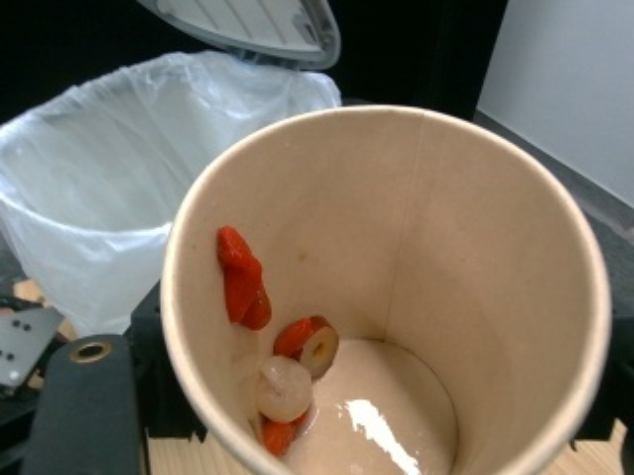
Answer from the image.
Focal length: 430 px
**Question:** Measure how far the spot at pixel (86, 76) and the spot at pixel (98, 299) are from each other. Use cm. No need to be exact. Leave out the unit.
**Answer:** 112

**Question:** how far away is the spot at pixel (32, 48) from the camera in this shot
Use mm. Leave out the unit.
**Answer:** 1031

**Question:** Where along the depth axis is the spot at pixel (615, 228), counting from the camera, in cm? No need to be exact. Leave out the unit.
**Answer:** 139

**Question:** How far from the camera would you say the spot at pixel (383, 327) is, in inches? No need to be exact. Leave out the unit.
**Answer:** 6

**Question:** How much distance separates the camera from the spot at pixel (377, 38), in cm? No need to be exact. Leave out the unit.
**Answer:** 158

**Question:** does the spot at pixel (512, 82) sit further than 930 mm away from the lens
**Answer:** Yep.

